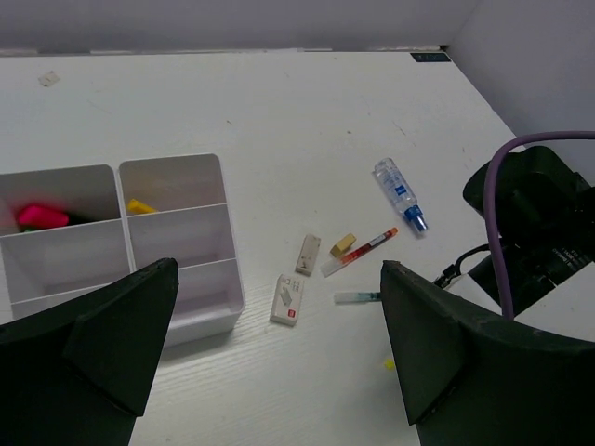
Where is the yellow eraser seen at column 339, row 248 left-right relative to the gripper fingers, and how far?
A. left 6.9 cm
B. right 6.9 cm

B.

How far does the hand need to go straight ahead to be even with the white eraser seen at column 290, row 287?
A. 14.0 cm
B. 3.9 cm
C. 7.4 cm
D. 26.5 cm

A.

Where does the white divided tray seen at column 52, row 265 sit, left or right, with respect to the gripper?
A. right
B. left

B.

